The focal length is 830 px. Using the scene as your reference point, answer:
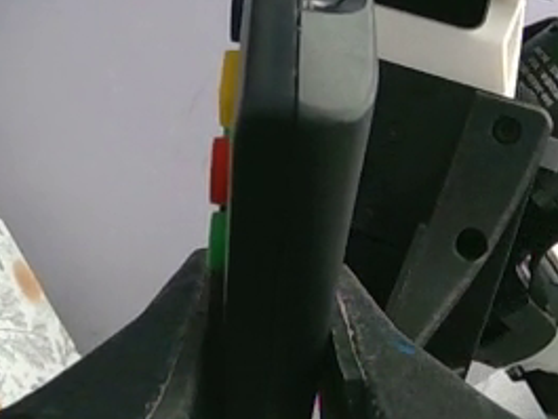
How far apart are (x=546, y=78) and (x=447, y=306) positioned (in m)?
0.125

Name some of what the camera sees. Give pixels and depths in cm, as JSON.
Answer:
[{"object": "remote control", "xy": [293, 106], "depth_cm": 7.2}]

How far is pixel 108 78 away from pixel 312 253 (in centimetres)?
69.9

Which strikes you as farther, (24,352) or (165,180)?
(165,180)

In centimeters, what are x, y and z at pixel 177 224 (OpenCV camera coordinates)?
(-9.5, 1.3, 78.3)

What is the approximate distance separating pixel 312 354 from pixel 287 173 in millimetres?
27

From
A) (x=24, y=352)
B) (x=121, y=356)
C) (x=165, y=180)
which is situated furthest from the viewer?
(x=165, y=180)

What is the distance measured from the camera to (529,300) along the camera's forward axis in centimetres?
34.6

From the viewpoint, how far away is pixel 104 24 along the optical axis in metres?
0.742

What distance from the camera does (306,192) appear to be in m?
0.077

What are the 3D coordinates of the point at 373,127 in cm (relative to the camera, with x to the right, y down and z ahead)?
(2.7, -2.4, 23.7)

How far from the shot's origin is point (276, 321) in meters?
0.088

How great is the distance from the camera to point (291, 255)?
0.082 metres

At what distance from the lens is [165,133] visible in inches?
30.11

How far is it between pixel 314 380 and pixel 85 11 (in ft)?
2.282

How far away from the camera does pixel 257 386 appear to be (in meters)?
0.093

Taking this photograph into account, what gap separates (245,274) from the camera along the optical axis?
84 mm
